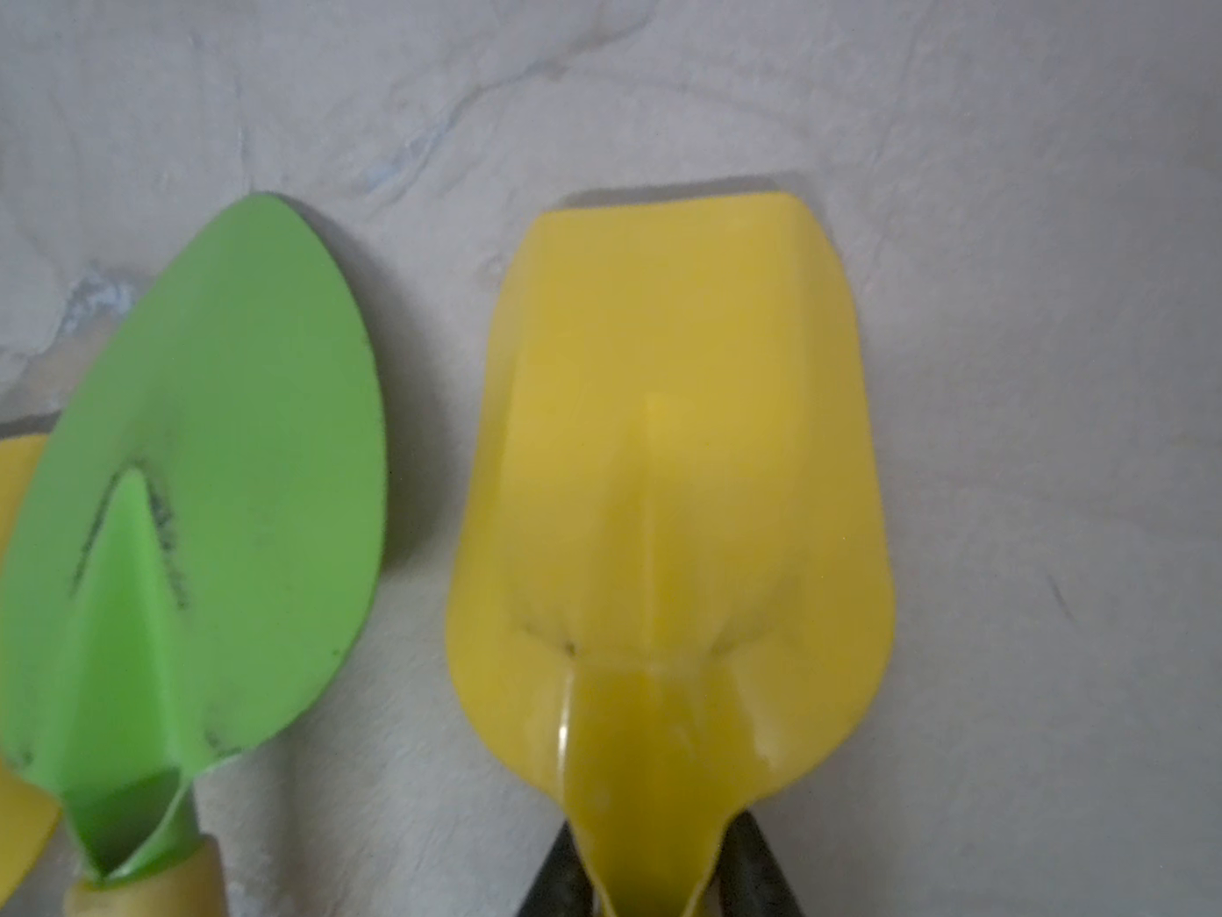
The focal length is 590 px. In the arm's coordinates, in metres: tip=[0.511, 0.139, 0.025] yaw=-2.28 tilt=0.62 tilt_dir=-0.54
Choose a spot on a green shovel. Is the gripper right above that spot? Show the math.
Green shovel: pixel (191, 561)
Spot straight below the gripper: (662, 859)
Offset right in the picture ≈ -0.067 m
Offset up in the picture ≈ 0.043 m
Picture right, in the arm's axes = (cos(yaw), sin(yaw)) = (cos(-2.28), sin(-2.28)) = (-0.651, -0.759)
Picture up, in the arm's axes = (-sin(yaw), cos(yaw)) = (0.759, -0.651)
Move = offset right * picture right + offset up * picture up = -0.067 * (-0.651, -0.759) + 0.043 * (0.759, -0.651) = (0.076, 0.023) m
New position = tip + move = (0.511, 0.139) + (0.076, 0.023) = (0.587, 0.162) m
Length of the move = sqrt(0.076^2 + 0.023^2) = 0.079 m
Lined up (within 0.02 m)? 0.079 >= 0.02, so no
